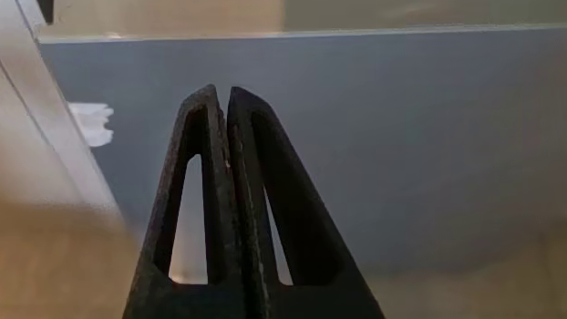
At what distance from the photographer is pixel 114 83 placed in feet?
1.608

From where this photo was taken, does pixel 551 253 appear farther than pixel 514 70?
Yes

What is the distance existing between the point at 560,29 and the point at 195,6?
274mm

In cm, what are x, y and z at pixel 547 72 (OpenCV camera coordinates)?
(21.4, -7.4, 53.6)

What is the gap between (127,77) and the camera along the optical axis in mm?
483

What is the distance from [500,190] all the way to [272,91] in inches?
15.63

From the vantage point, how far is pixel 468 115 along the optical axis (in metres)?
0.598

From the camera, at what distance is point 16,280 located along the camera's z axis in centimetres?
110.4

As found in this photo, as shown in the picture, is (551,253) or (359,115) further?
(551,253)

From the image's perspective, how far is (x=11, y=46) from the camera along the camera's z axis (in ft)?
1.840

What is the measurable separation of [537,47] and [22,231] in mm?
971

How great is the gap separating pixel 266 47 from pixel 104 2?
5.23 inches

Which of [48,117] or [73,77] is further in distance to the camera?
[48,117]

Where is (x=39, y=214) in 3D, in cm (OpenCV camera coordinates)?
(-44.5, 10.2, 102.4)

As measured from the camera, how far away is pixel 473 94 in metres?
0.561

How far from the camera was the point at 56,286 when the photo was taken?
3.643ft

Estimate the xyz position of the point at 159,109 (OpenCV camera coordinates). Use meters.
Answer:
(-0.116, -0.046, 0.536)

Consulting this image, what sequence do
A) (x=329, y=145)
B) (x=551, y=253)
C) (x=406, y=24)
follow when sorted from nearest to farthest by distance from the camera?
(x=406, y=24)
(x=329, y=145)
(x=551, y=253)

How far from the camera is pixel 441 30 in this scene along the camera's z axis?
466mm

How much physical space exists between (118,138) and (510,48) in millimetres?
358

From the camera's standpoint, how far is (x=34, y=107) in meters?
0.676

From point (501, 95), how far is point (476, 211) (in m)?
0.320

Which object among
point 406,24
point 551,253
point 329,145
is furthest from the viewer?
point 551,253
